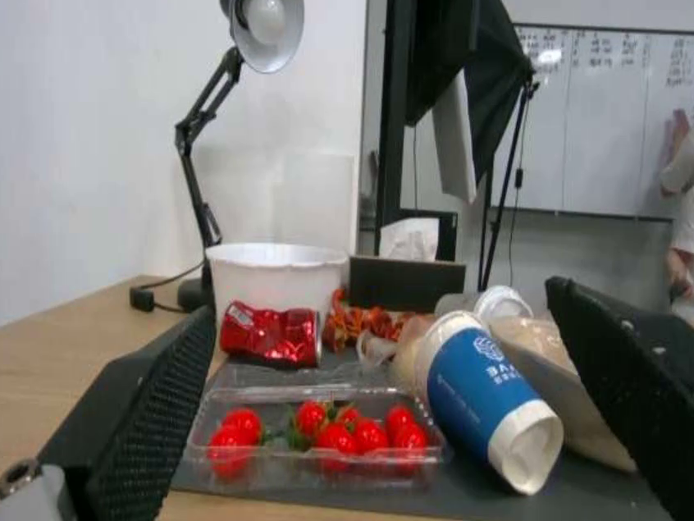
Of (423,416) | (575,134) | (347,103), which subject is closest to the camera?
(423,416)

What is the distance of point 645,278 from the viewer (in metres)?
2.94

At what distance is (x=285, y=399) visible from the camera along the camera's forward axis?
369mm

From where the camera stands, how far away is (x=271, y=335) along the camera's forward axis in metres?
0.49

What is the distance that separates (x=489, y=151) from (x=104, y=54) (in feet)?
3.78

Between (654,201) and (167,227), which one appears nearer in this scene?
(167,227)

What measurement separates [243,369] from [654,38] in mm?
3052

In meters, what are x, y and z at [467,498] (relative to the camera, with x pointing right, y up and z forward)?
(0.090, -0.132, 0.290)

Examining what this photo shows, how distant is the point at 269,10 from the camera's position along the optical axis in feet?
1.90

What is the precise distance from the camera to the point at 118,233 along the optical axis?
89.8cm

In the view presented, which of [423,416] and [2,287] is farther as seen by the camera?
[2,287]

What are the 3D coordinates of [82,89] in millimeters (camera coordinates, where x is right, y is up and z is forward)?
(-574, 278, 866)

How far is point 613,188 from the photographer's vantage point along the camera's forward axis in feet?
8.37

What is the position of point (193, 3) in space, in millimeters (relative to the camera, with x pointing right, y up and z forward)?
(-320, 403, 839)

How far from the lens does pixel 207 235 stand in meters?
0.74

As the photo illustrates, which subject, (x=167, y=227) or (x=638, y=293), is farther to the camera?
(x=638, y=293)

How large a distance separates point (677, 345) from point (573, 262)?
3297 mm

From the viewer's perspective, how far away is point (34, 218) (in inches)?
35.49

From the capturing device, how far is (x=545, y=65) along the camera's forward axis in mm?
2484

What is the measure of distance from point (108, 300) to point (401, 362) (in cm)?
55.5

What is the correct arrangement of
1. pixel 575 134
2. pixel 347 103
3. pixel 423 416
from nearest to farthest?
1. pixel 423 416
2. pixel 347 103
3. pixel 575 134

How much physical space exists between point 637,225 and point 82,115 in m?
3.38

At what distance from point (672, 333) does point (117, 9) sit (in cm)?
102.8
